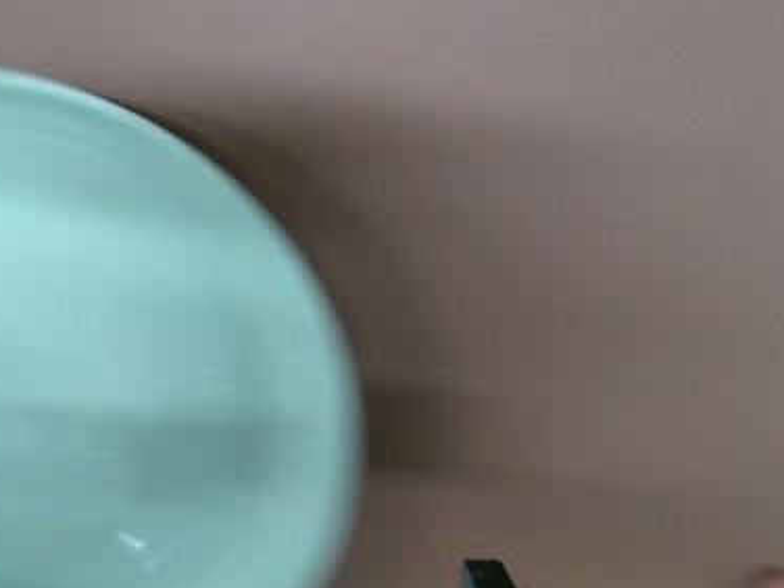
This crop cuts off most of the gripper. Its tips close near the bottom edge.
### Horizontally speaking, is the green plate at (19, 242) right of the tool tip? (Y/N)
N

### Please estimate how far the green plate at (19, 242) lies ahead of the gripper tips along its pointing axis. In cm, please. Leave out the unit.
6.7

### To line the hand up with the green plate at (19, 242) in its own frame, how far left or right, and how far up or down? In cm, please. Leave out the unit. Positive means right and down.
-6.1, -6.5

